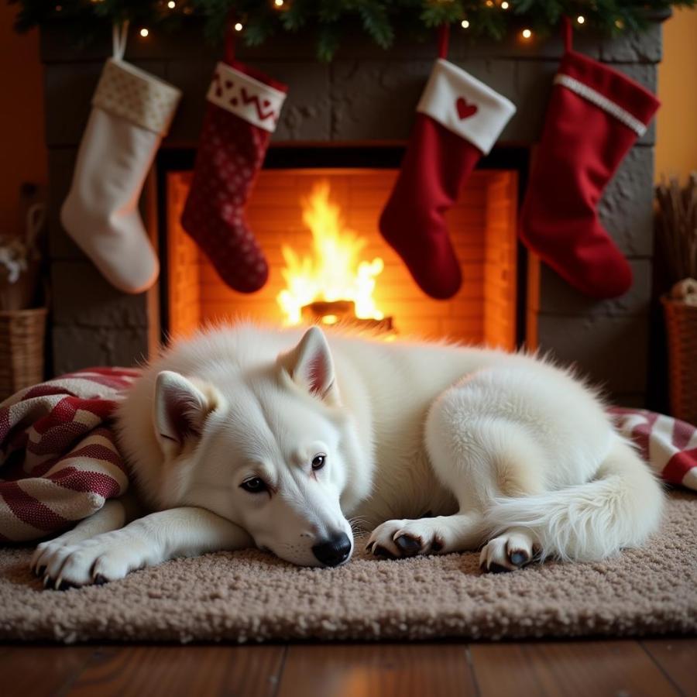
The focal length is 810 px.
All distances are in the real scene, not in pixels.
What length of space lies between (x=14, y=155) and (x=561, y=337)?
2.43 meters

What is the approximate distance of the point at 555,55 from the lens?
3023mm

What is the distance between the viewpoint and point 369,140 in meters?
3.08

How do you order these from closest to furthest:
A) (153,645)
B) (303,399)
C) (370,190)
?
(153,645) < (303,399) < (370,190)

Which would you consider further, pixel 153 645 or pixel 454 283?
pixel 454 283

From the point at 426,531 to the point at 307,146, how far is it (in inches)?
81.1

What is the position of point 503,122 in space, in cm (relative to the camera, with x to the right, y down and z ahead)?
(57, -83, 299)

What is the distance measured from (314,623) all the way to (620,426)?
1.49 m

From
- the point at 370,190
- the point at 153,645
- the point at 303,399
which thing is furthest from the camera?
the point at 370,190

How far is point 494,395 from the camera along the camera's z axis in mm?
1780

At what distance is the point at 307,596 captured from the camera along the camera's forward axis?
1.37 metres

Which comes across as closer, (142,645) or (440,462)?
(142,645)

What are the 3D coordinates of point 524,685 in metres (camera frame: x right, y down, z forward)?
(0.25, 0.48, 1.15)

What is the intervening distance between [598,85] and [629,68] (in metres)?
0.18

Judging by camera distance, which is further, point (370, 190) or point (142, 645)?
point (370, 190)

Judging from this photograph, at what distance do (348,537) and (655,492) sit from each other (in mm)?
684

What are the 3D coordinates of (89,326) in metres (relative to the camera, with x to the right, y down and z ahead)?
(-1.00, -0.09, 3.14)

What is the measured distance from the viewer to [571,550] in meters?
1.52

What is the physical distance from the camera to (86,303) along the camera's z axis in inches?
123

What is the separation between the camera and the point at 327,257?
352 cm

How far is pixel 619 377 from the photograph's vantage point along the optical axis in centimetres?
315

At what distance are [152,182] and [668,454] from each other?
2.11m

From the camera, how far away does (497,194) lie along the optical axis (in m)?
3.49
